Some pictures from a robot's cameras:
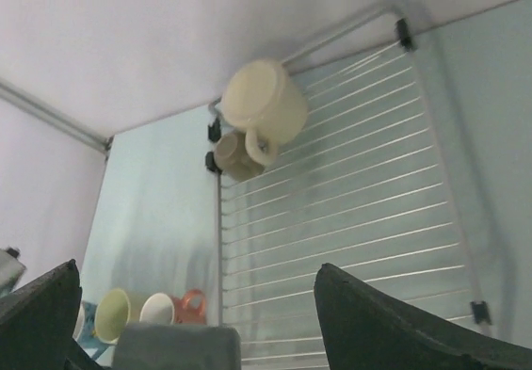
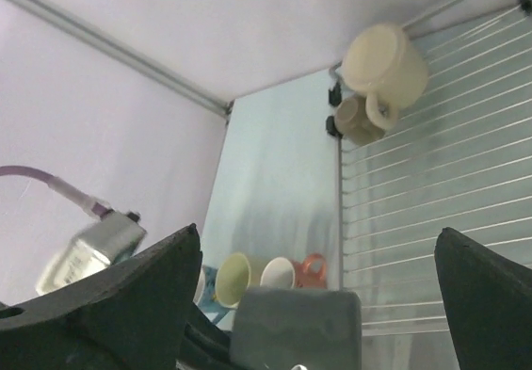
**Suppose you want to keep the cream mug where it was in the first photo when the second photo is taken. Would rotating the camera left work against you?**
yes

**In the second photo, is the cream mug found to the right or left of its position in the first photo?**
right

